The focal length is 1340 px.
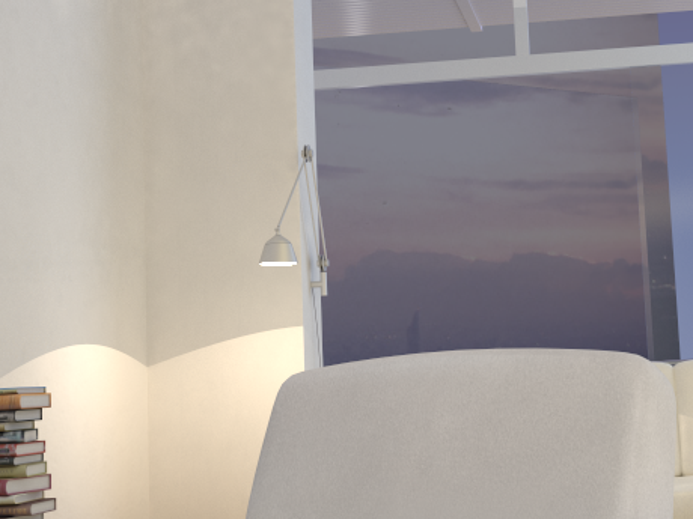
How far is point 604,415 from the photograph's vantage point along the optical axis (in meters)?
1.83

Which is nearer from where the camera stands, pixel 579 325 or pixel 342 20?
pixel 342 20

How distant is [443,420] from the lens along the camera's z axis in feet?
6.40

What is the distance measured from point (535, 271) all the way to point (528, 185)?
941 millimetres

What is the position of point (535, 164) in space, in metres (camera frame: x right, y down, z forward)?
(2.07, -1.04, 14.51)

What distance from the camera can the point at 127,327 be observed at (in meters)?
5.88

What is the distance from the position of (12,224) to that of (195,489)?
65.5 inches

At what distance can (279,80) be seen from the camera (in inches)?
239

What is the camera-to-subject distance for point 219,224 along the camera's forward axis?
607 cm

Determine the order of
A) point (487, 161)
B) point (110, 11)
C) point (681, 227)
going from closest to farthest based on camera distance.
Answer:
1. point (110, 11)
2. point (681, 227)
3. point (487, 161)

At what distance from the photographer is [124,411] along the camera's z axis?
5802 millimetres

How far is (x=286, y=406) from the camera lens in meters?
2.13

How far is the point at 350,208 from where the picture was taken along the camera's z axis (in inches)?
527

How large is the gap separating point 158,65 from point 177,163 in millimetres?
464

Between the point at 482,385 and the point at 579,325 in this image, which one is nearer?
the point at 482,385

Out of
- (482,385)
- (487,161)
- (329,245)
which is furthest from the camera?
(487,161)

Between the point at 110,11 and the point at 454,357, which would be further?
the point at 110,11

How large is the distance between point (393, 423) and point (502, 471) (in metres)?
0.20

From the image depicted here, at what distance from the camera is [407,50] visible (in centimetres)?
1439

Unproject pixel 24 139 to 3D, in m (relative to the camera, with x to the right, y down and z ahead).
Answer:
(-1.16, -0.44, 5.00)

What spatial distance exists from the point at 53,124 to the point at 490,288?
924 cm

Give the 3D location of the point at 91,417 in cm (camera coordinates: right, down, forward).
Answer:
(-100, 62, 546)

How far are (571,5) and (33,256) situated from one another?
5623 mm
